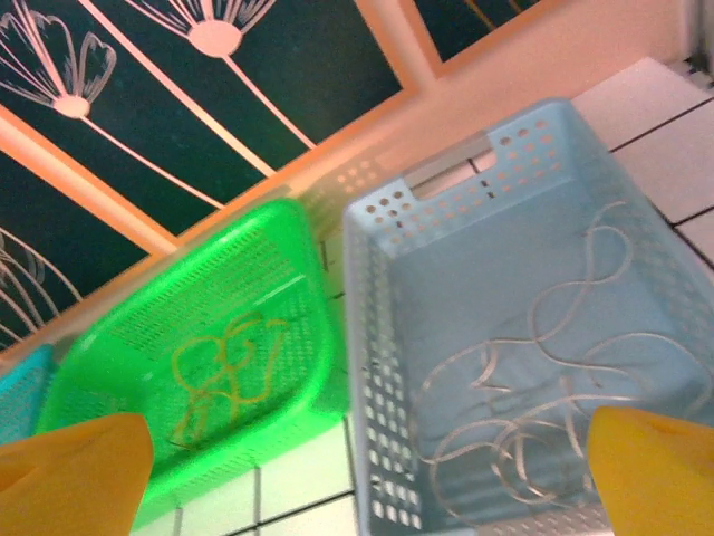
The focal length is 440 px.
For the spot at pixel (331,137) and the spot at pixel (655,327), which is farther from the camera? Reply in plain English. Between the spot at pixel (331,137) and the spot at pixel (655,327), the object deeper in the scene is the spot at pixel (331,137).
Depth difference? the spot at pixel (20,197) vs. the spot at pixel (311,383). In centimeters, please. Reply in plain English. The range offset of the spot at pixel (20,197) beyond the spot at pixel (311,383) is 15 cm.
How far is the spot at pixel (331,137) from the spot at pixel (655,327)? In centimeters, please. Reply in plain English. Measured in 3D, the distance from the spot at pixel (331,137) to the spot at pixel (655,327) is 33 cm.
Can you see whether the spot at pixel (639,238) or the spot at pixel (476,295) is farther from the camera? Reply in plain English. Depth comparison of the spot at pixel (639,238) and the spot at pixel (476,295): the farther is the spot at pixel (476,295).
The spot at pixel (434,48) is less than 19 cm from camera, true? Answer yes or no. No
What's the 3D distance the spot at pixel (476,295) to the spot at pixel (639,238)? In centimeters, please. Reply in plain English. A string stretched from the spot at pixel (476,295) to the spot at pixel (639,238) would measure 13 cm.
